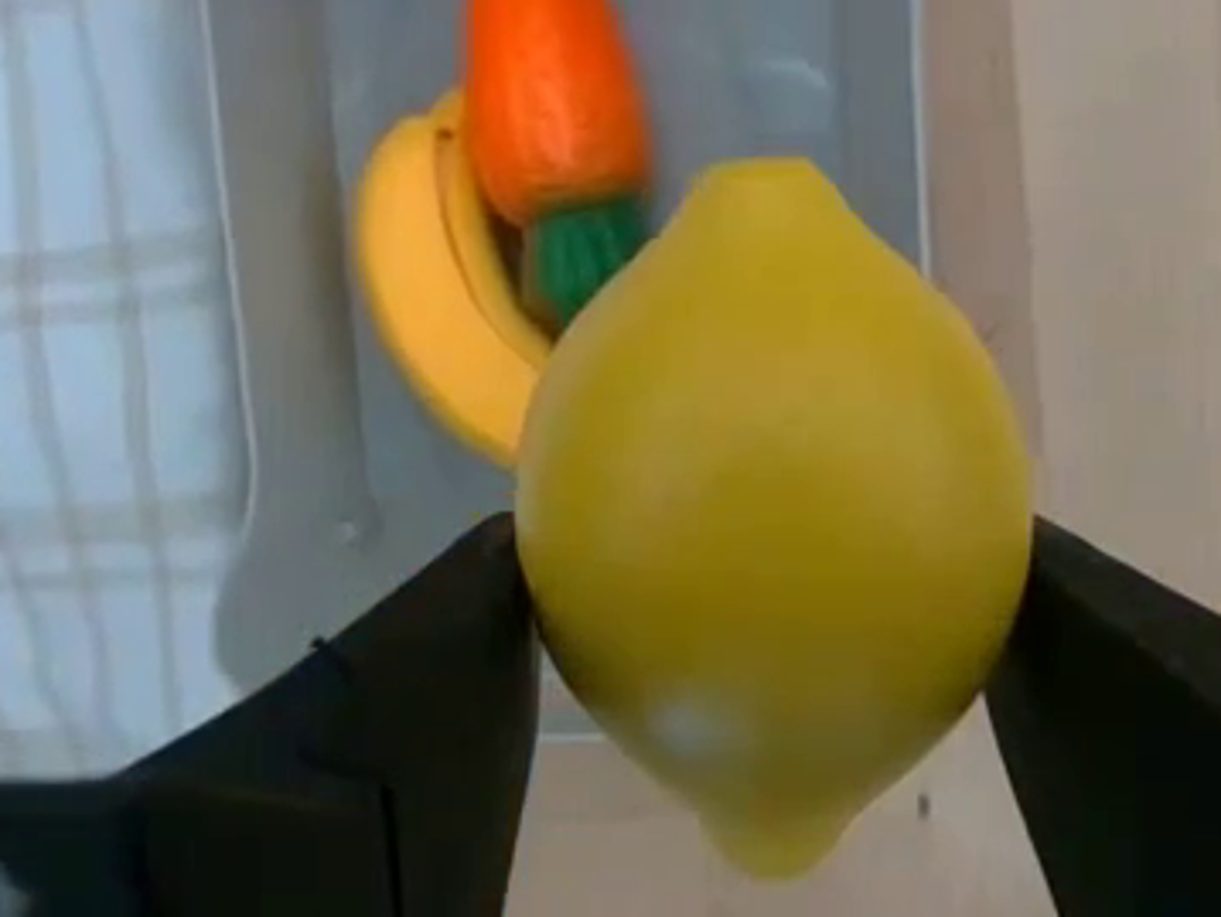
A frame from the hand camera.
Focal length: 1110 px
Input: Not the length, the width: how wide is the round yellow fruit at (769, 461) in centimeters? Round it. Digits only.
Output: 4
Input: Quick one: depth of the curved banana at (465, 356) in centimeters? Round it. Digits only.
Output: 23
